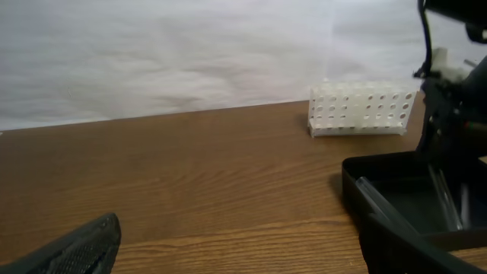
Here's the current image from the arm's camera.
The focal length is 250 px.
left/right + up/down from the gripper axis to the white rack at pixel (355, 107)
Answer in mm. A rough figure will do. To line the gripper up with the white rack at pixel (355, 107) in its own frame, it should move 197mm right and 82mm down.
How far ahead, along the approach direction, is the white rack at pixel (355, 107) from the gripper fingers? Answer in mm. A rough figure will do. In the gripper's forward direction, the gap from the tips to the white rack at pixel (355, 107) measures 382mm.
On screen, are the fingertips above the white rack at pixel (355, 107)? No.
